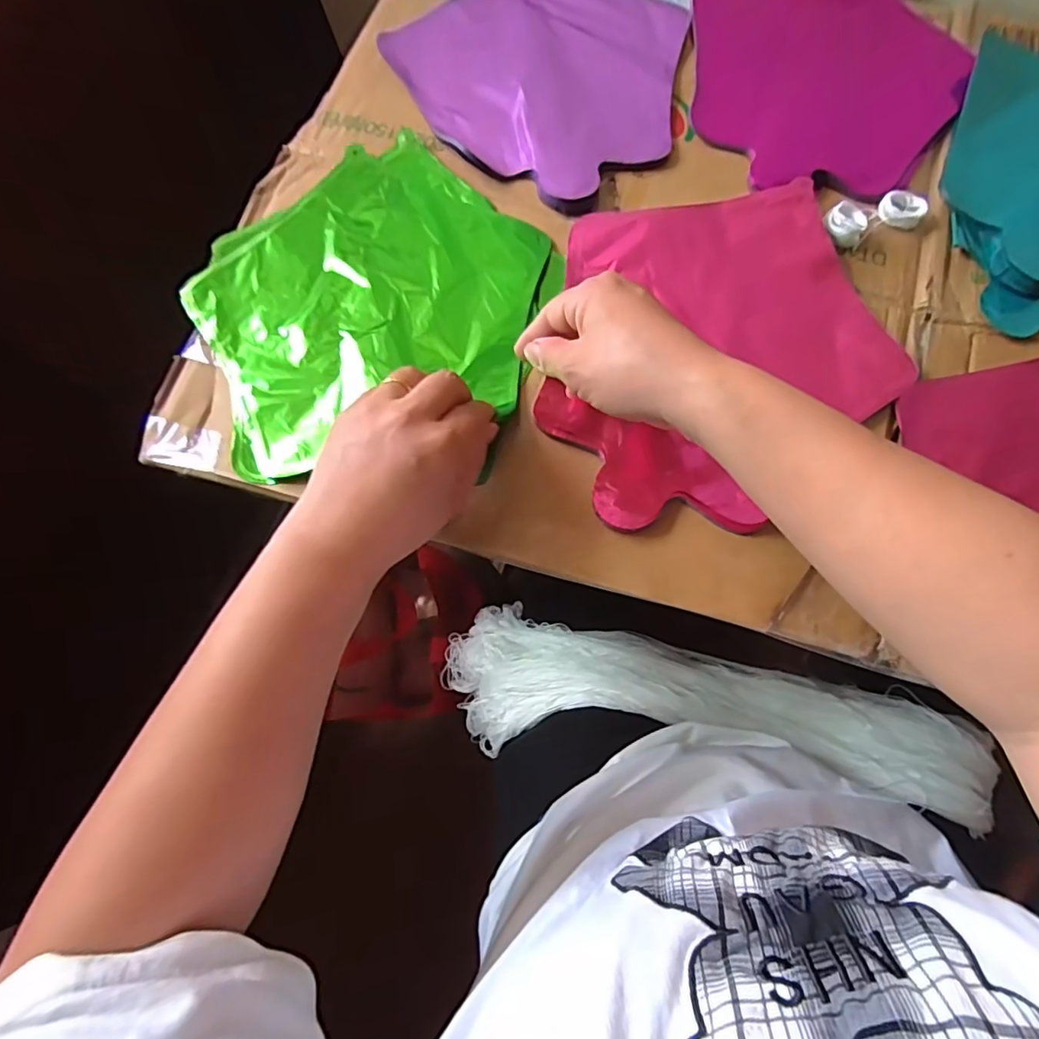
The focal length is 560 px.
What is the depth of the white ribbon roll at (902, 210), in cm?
40.5
